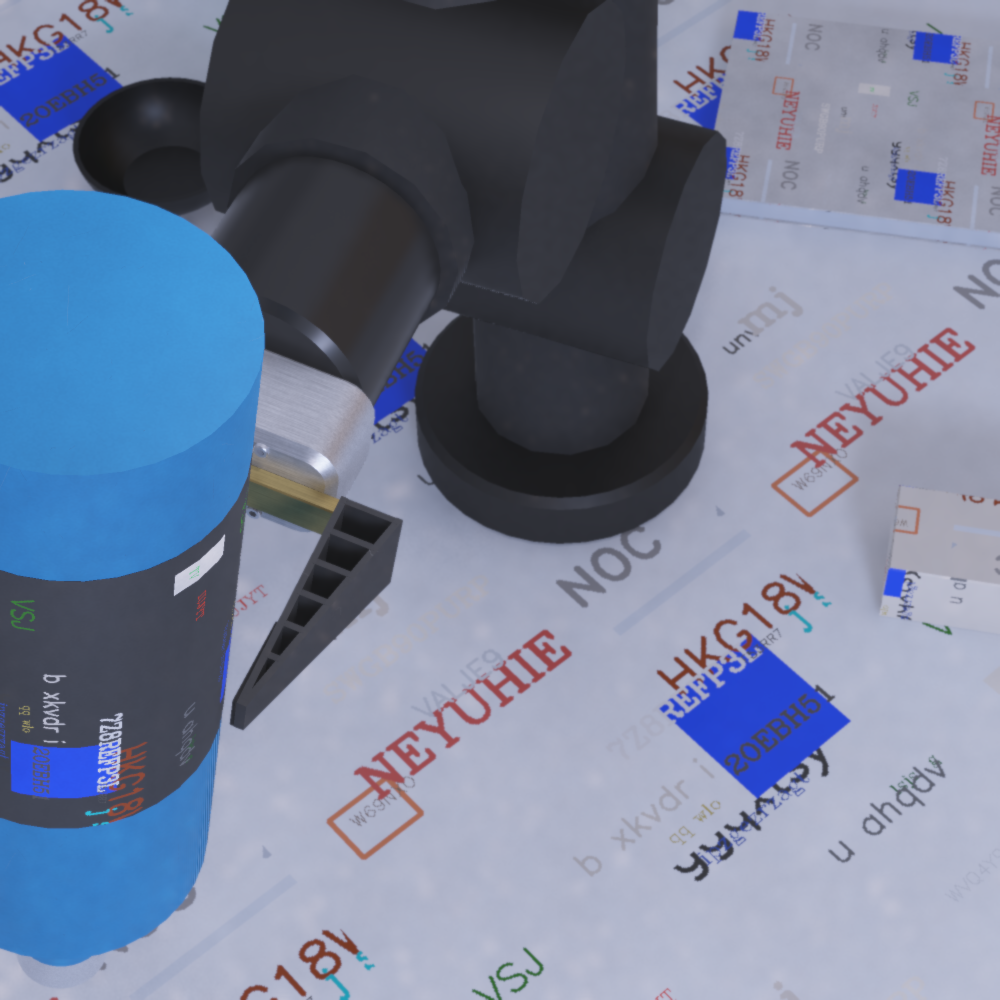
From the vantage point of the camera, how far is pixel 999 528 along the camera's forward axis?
1.08 metres

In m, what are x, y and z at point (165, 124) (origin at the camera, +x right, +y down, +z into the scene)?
(-0.182, -0.205, 1.288)

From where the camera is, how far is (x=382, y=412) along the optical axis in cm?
117.9

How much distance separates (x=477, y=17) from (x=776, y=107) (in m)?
0.53

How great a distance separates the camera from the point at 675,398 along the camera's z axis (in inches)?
44.71

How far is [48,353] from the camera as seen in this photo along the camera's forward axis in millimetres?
540

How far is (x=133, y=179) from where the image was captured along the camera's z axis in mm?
1274

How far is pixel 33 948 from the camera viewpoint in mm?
695

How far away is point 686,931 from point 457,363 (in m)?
0.31

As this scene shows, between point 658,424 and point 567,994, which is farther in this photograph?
point 658,424

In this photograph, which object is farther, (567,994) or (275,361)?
(567,994)

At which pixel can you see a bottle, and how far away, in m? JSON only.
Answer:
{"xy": [114, 562], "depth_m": 0.548}

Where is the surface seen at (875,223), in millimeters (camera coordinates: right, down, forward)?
(197, -145, 1241)

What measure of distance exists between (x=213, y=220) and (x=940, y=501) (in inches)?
16.59

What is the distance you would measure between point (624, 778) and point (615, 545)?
128 millimetres

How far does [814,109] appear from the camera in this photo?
4.210ft

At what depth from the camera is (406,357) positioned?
1200 mm

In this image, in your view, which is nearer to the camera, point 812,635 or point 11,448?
point 11,448
